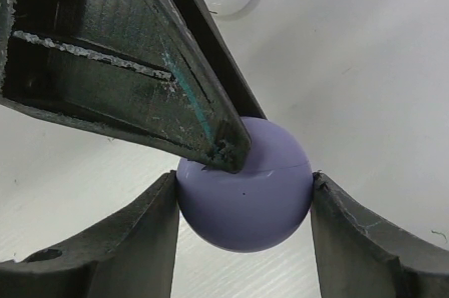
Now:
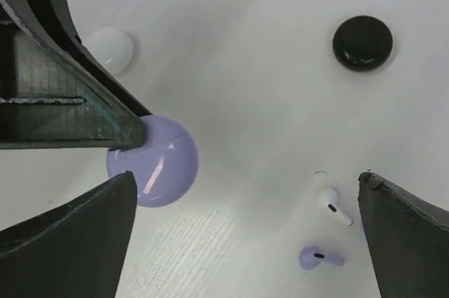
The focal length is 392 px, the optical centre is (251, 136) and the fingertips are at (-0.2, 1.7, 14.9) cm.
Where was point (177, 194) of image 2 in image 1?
[273, 240]
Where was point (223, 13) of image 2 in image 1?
out of view
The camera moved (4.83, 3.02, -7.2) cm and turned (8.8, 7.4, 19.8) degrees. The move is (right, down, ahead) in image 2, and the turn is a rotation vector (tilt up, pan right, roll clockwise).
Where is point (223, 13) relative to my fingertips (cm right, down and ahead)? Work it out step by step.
Same point in image 1: out of view, so can't triangulate
Depth ≈ 37.5 cm
Right of the camera = (x − centre x) × depth ÷ focal length = (223 − 251) × 37.5 ÷ 392 = -2.7 cm
Down from the camera = (y − centre y) × depth ÷ focal length = (13 − 136) × 37.5 ÷ 392 = -11.8 cm
From the fingertips = (right, down, depth) − fingertips = (-2.7, -11.8, 37.5) − (-0.2, 1.7, 14.9) = (-2.5, -13.5, 22.6) cm
Is that point where the fingertips would close? no
